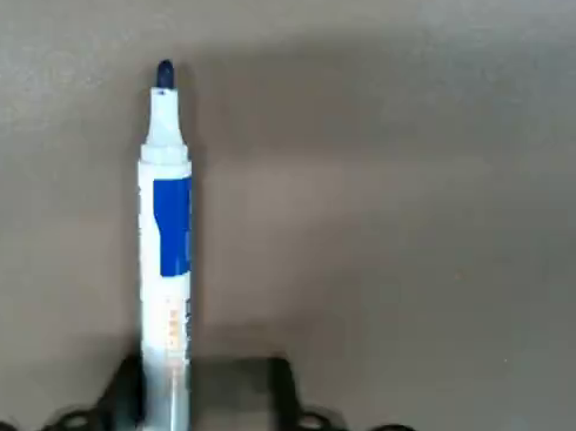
1. side-to-side offset of the marker at (x=167, y=287) from fingertips
A rough figure will do.
1 cm left
2. How far does the camera sit from the marker at (x=167, y=287)? A rough figure will do.
13 cm
